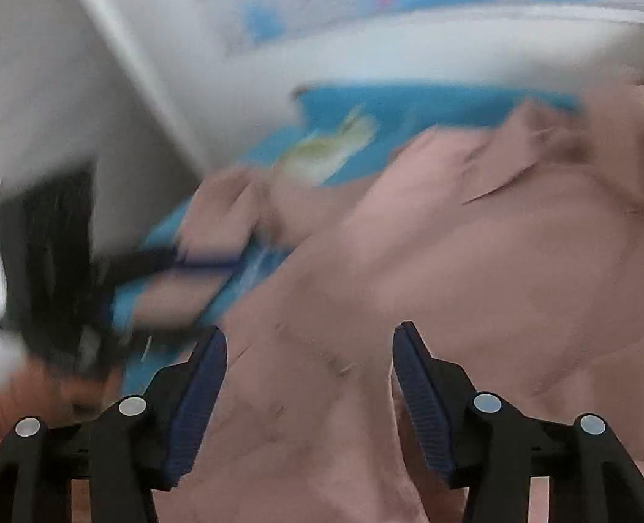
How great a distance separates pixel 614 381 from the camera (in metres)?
0.16

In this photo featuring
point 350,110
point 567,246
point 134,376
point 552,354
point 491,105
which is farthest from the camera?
point 350,110

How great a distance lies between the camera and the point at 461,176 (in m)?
0.37

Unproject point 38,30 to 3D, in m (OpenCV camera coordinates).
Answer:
(-1.076, -0.862, 0.914)

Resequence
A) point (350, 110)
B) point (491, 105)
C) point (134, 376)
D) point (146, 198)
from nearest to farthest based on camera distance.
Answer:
point (134, 376) < point (491, 105) < point (350, 110) < point (146, 198)

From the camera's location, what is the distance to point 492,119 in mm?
460

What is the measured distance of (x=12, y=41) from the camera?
2.836 ft

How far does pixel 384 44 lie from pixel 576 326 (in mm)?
518

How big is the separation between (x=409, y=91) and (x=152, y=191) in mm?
1290

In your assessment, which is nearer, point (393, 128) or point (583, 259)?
point (583, 259)

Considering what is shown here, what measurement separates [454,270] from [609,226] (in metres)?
0.13

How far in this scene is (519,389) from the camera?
7.77 inches

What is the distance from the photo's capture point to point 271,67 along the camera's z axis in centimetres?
79.5

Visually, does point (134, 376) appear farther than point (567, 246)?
Yes

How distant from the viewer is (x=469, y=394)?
3.30 inches

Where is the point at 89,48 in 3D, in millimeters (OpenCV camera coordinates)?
(-909, -824, 1087)

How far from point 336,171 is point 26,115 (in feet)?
4.37

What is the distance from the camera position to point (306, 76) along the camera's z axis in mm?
739

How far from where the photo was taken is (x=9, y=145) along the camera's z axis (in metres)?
1.02

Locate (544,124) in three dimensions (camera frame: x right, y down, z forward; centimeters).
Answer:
(23.8, -14.1, 32.8)

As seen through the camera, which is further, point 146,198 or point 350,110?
point 146,198

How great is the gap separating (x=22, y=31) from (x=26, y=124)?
0.38 meters

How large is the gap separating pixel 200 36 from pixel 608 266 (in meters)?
1.07
